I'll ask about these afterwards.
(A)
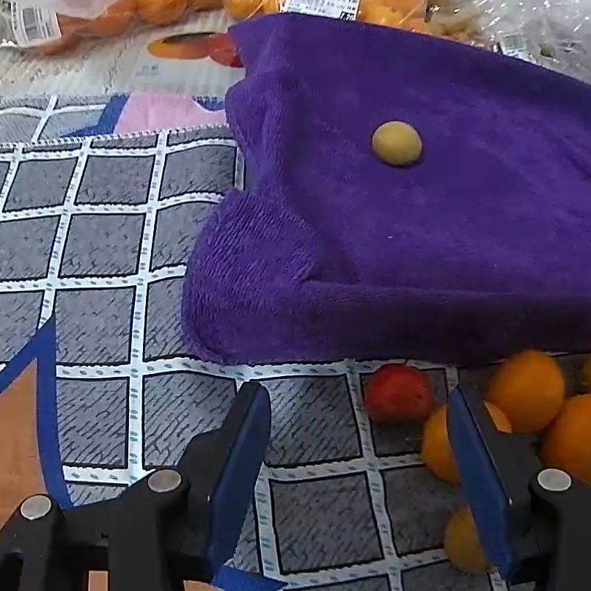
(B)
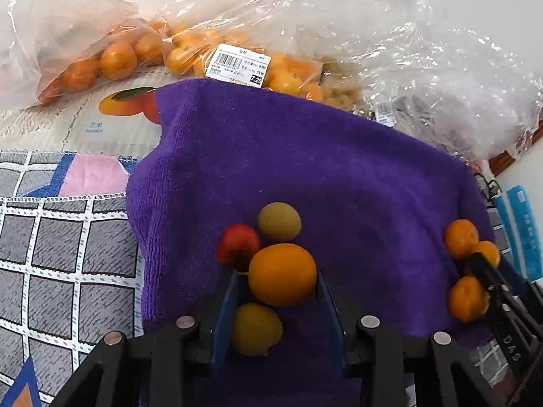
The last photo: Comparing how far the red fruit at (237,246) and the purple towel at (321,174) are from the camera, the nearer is the red fruit.
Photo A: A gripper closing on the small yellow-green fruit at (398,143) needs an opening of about 1.0 inches.
